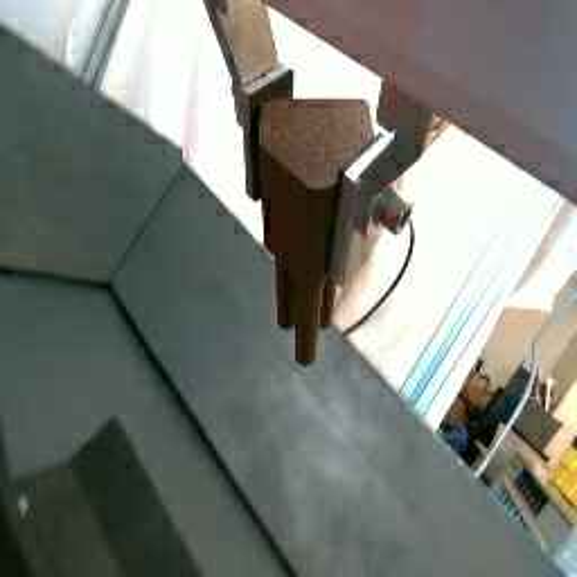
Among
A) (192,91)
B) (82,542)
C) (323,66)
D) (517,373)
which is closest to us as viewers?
(82,542)

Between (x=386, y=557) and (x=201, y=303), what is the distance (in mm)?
315

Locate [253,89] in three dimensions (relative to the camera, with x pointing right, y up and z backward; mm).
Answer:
(-10, 55, -128)

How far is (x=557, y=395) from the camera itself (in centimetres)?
337.5

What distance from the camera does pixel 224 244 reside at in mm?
539

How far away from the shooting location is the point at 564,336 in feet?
11.617

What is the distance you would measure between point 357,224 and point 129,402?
333 millimetres

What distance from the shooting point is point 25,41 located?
16.05 inches

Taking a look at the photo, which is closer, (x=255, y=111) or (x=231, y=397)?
(x=255, y=111)

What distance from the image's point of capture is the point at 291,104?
0.128 m

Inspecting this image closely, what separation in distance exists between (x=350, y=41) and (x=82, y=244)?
46.1 cm

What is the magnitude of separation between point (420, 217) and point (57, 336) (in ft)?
1.640

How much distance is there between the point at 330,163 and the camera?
0.113 meters

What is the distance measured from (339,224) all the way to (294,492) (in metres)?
0.313

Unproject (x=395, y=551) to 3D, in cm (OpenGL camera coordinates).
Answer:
(11.6, -19.9, -35.6)

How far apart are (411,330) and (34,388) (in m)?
0.465

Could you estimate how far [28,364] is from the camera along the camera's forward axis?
320 mm

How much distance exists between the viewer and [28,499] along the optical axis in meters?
0.235

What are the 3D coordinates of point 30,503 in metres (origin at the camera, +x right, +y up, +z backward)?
(-0.168, -0.107, -0.234)

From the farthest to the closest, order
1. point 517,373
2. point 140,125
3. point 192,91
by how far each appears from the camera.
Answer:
point 517,373 → point 192,91 → point 140,125

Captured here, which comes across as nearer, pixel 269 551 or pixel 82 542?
pixel 82 542

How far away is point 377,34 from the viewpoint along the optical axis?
7.9cm

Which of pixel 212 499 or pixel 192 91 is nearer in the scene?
pixel 212 499
